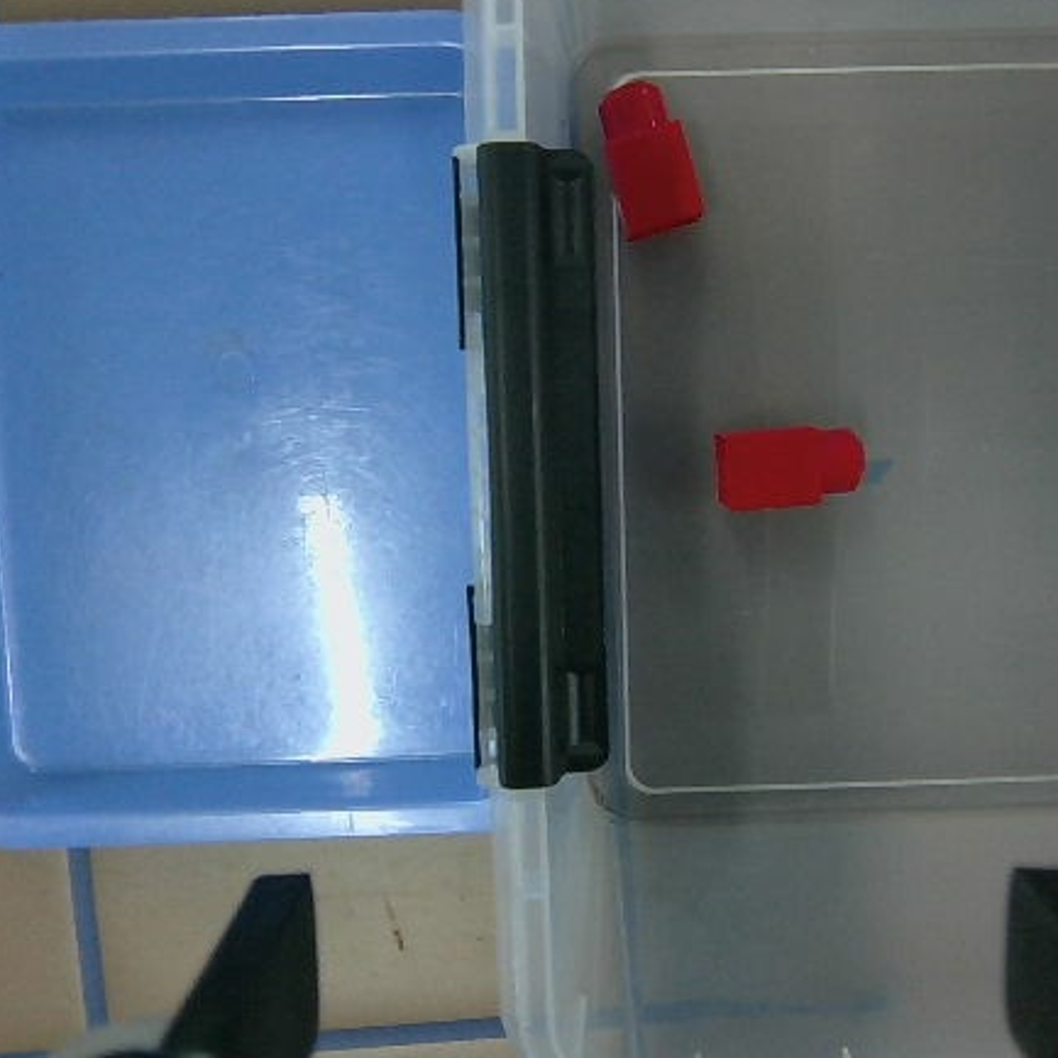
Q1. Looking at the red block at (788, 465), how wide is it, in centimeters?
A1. I'd say 3.2 cm.

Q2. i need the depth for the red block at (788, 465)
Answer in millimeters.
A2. Roughly 445 mm from the viewpoint.

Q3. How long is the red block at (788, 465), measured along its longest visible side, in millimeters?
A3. My estimate is 60 mm.

